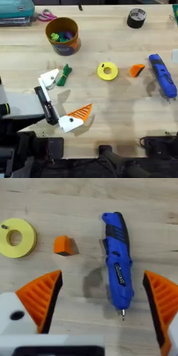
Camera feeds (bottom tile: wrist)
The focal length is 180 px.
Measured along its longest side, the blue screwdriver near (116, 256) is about 0.205 meters.
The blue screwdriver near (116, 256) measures 0.051 meters across.
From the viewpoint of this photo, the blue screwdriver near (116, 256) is 0.372 meters away.
